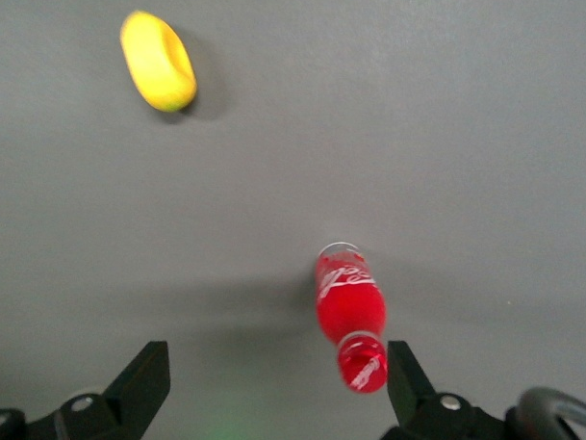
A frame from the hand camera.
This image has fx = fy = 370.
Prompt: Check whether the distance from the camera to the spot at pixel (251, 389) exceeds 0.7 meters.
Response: no

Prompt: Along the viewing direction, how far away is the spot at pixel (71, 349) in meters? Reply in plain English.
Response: The camera is 0.401 meters from the spot at pixel (71, 349).

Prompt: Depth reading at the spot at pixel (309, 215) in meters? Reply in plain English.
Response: Its depth is about 0.367 meters.

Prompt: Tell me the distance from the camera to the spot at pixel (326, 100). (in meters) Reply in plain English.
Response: Its depth is about 0.345 meters.

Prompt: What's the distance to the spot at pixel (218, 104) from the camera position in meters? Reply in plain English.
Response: 0.348 meters or so.

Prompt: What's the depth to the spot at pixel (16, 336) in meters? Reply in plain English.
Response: 0.400 meters from the camera.

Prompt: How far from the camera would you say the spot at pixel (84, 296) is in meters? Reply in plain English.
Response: Roughly 0.389 meters from the viewpoint.

